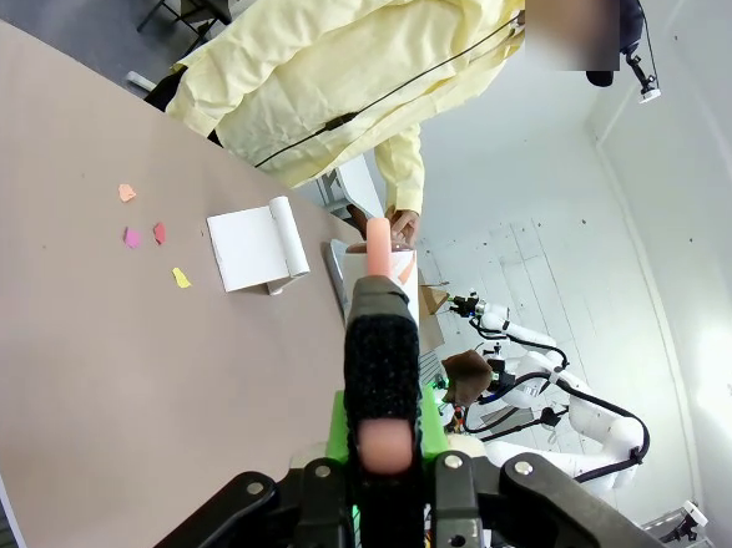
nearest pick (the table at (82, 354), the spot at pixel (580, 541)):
The spot at pixel (580, 541).
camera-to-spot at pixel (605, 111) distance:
3.3 meters.
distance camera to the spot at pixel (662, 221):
2.9 meters.
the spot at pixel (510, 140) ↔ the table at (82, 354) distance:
4.1 meters.
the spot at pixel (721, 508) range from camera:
2.4 meters.
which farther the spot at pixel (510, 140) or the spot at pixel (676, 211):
The spot at pixel (510, 140).
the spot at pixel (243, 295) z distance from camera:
0.6 meters.
